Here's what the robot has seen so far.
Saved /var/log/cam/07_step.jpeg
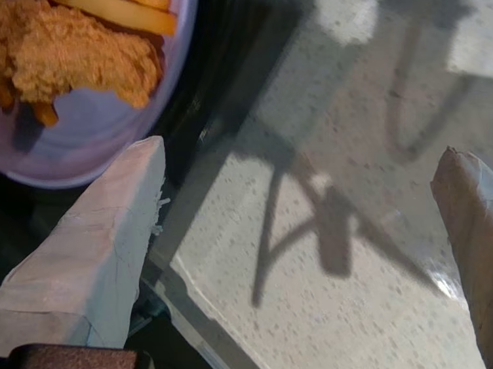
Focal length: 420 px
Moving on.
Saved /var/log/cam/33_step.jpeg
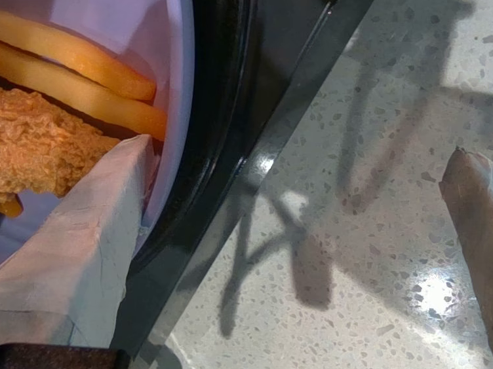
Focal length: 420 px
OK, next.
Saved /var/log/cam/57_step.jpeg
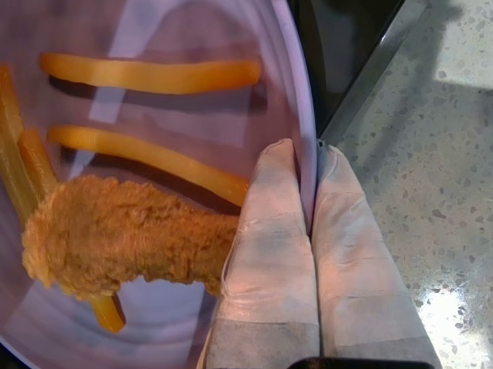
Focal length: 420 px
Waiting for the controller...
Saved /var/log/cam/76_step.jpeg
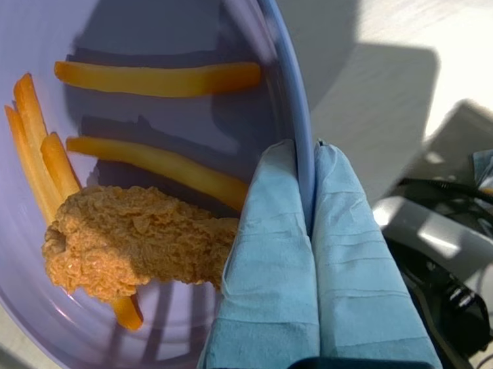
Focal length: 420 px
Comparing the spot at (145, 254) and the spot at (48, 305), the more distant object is the spot at (48, 305).
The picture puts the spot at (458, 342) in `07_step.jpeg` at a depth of 203 mm.
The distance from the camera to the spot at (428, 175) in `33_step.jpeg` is 156 mm.
